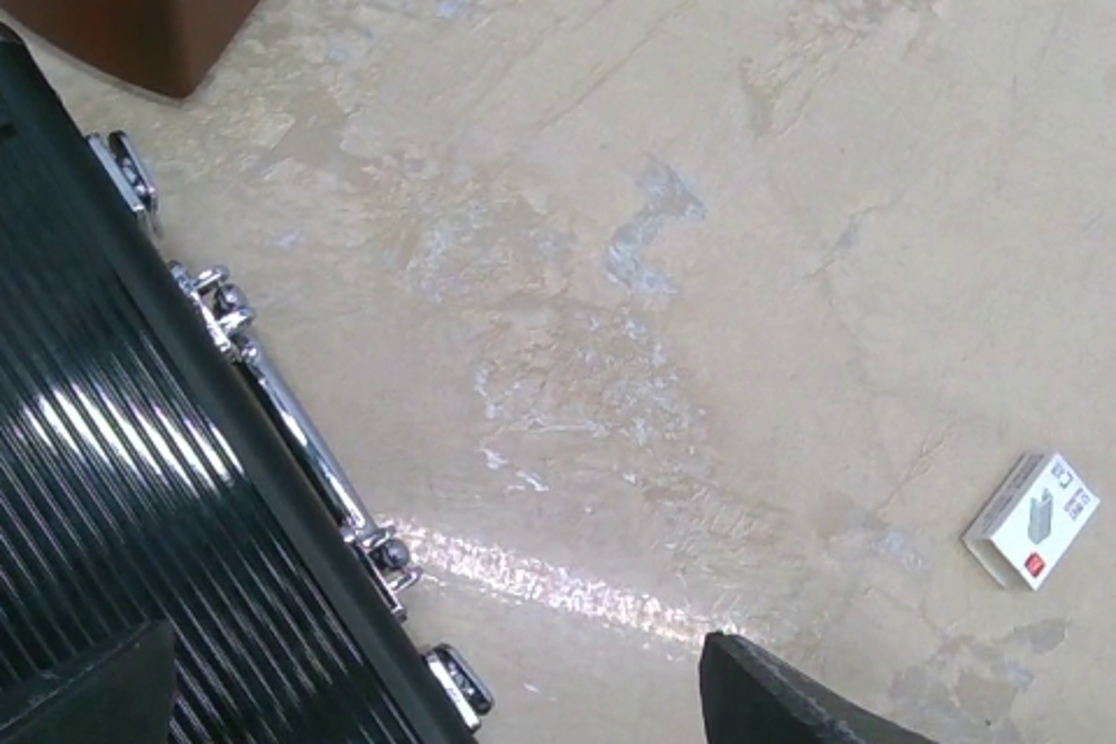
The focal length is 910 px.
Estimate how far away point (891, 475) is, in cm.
37.3
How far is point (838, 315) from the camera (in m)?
0.38
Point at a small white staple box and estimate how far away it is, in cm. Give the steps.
Location: (1021, 533)
Endpoints: (992, 573), (1072, 467)
Span in pixels = √((1072 − 992)² + (573 − 467)²) = 133 px
Physical span ≈ 5.6 cm
Depth = focal length × physical span / span in pixels = 910 × 5.6 / 133 = 38.3 cm
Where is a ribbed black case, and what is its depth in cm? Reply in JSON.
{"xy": [3, 459], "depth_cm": 23.9}
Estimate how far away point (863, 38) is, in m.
0.40
